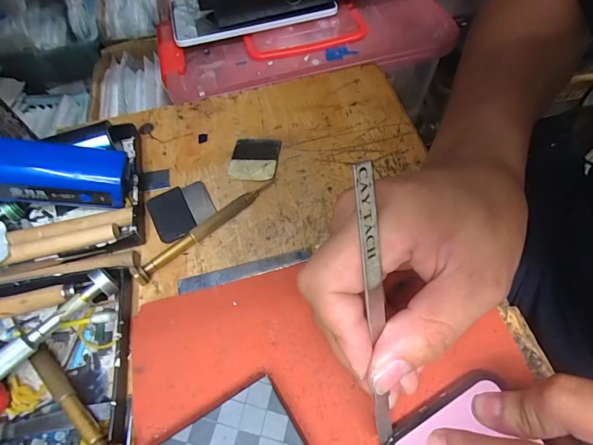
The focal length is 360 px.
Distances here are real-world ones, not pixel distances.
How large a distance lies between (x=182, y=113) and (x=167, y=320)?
17.6 centimetres

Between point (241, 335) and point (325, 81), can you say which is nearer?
point (241, 335)

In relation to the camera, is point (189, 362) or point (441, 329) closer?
point (441, 329)

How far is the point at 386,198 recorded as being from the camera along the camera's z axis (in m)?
0.139

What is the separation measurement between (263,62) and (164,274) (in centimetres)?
25.5

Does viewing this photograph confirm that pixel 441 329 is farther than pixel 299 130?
No

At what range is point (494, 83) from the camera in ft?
0.765

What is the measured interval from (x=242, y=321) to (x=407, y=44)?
0.332m

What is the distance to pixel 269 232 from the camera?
9.51 inches

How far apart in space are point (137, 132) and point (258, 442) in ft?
0.770

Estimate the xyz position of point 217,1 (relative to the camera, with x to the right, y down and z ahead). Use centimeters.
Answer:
(-8.2, -22.8, 36.9)

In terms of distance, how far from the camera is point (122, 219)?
23.7cm

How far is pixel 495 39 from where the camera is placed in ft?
0.815

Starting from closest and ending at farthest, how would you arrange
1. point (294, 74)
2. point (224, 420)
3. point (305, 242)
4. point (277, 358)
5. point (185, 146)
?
point (224, 420), point (277, 358), point (305, 242), point (185, 146), point (294, 74)

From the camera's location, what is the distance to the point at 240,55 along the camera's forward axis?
1.274 feet

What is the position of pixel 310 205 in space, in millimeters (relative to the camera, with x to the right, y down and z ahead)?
(10, -12, 250)

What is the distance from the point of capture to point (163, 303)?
8.52 inches

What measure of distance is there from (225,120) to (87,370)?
0.656 ft

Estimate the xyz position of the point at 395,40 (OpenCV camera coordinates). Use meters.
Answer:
(0.106, -0.195, 0.384)

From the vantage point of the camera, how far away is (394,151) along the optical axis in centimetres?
26.8

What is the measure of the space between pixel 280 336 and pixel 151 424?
7.9 cm

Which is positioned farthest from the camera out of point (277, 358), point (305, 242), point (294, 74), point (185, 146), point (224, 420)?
point (294, 74)

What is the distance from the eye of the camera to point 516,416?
0.155 meters
